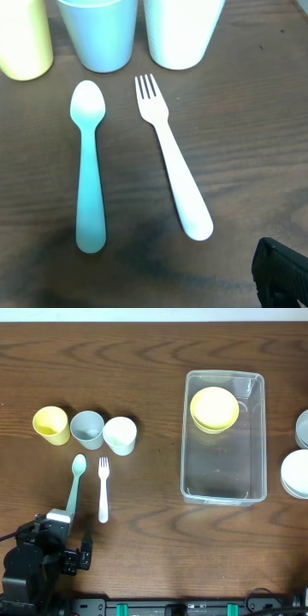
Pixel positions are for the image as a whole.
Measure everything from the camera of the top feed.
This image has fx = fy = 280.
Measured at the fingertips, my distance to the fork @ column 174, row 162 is 14.4 cm.
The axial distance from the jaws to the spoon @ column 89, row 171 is 13.1 cm.
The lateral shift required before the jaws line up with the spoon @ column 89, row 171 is 2.2 cm to the left.
